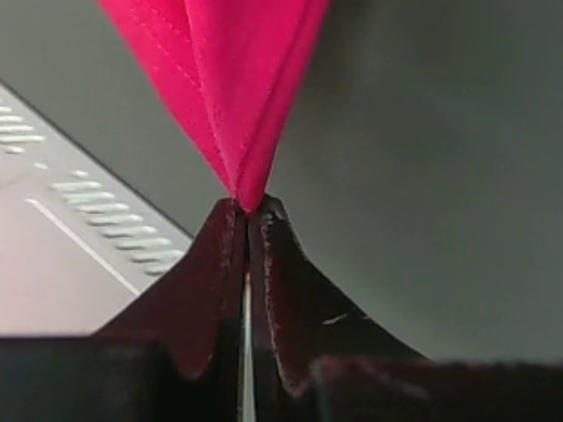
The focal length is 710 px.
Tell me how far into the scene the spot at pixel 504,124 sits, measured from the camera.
5.4 in from the camera.
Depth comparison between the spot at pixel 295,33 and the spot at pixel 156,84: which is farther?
the spot at pixel 156,84
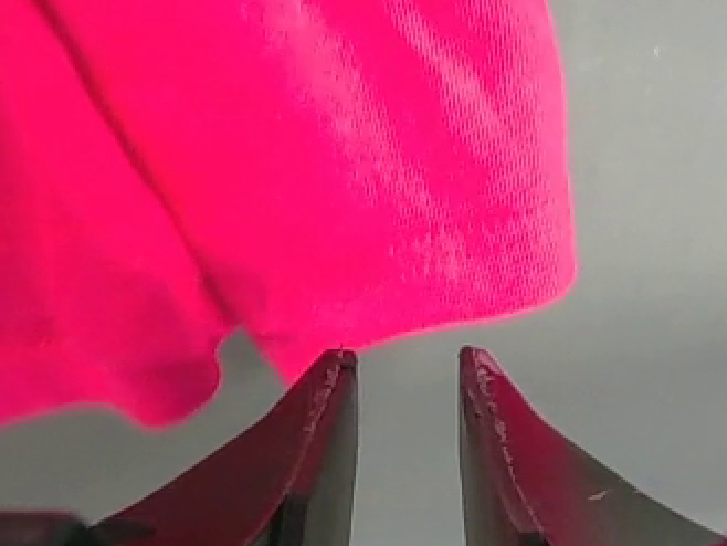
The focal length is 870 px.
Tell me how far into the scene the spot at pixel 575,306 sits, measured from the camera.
7.4 in from the camera.
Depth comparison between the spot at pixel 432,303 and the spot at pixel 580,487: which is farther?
the spot at pixel 432,303
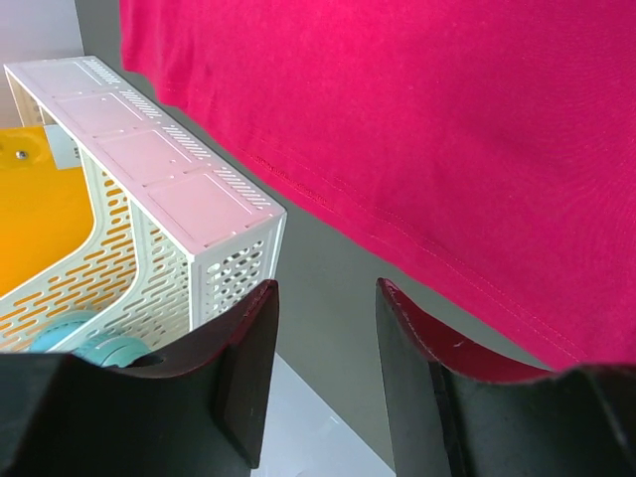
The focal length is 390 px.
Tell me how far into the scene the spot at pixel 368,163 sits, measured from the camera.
9.3 in from the camera.
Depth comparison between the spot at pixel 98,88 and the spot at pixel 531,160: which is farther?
the spot at pixel 98,88
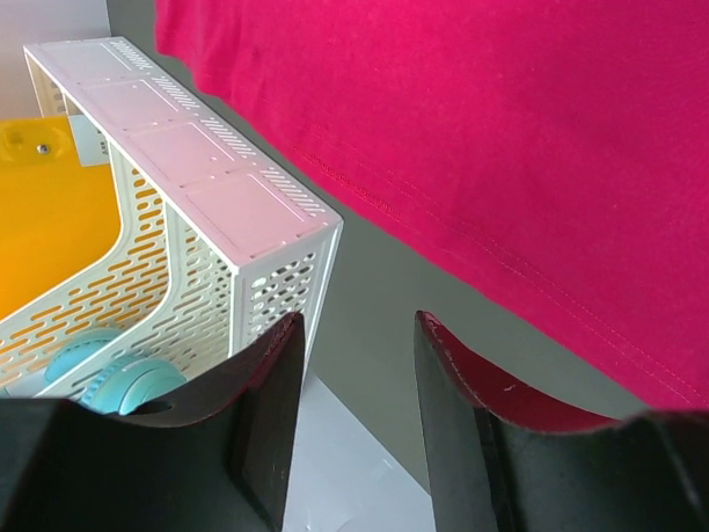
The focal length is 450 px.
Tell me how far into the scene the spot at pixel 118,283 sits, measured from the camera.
16.8 in from the camera.
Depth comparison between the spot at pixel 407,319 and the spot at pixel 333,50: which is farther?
the spot at pixel 407,319
